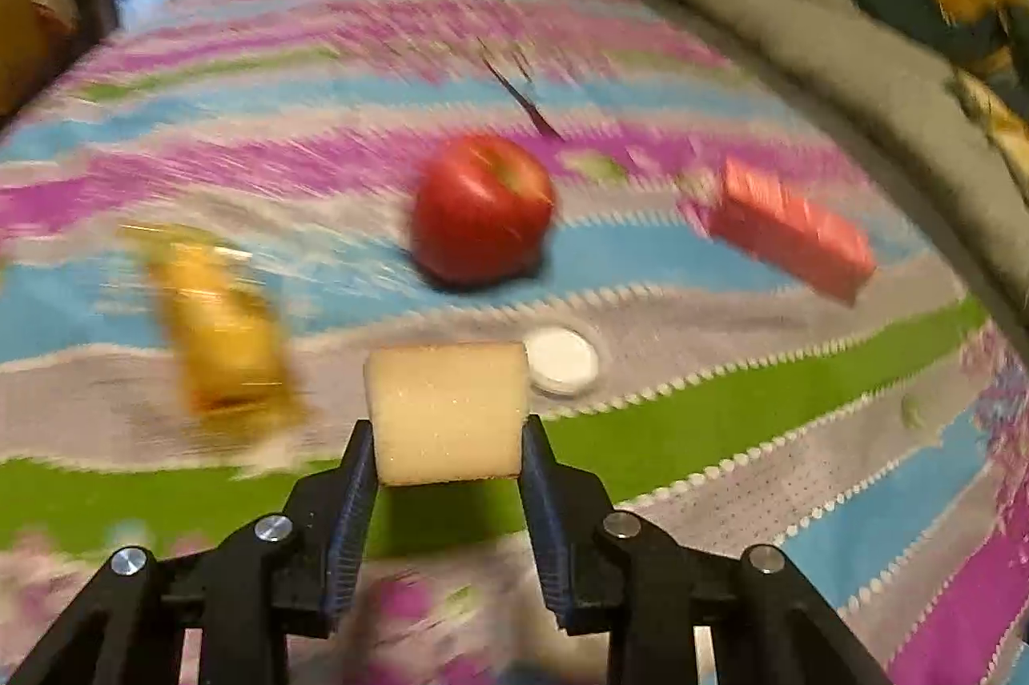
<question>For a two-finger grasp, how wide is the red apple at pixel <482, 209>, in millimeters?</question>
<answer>75 millimeters.</answer>
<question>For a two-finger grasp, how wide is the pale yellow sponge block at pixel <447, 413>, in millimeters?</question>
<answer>36 millimeters.</answer>
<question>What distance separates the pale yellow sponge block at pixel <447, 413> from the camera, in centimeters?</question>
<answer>10.8 centimeters.</answer>
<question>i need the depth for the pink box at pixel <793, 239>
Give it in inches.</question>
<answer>10.6 inches.</answer>
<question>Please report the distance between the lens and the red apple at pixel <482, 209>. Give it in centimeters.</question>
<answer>22.6 centimeters.</answer>
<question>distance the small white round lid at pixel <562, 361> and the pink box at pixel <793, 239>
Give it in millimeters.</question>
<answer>201 millimeters.</answer>
